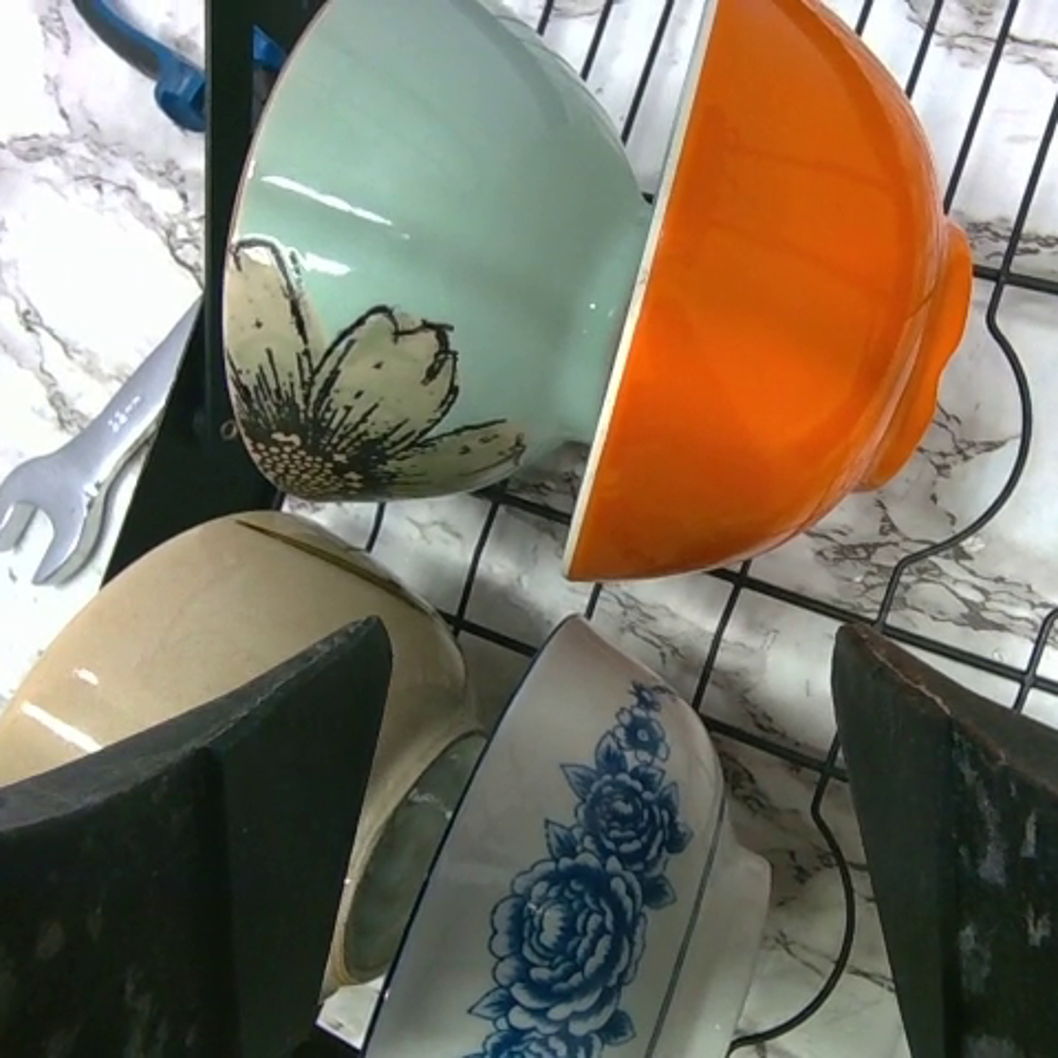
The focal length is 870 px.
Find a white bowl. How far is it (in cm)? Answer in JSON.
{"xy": [594, 904], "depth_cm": 13.7}
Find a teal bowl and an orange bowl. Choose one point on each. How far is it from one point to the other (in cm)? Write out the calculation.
Teal bowl: at (441, 219), depth ≈ 14.9 cm
Orange bowl: at (799, 309), depth ≈ 12.4 cm
Difference in the image plane ≈ 6.1 cm
Depth difference = 14.9 − 12.4 = 2.5 cm
Distance = √(difference in the image plane² + depth difference²) = √(6.1² + 2.5²) = 6.6 cm
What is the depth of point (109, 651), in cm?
16.8
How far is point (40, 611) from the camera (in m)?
0.31
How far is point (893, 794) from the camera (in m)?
0.11
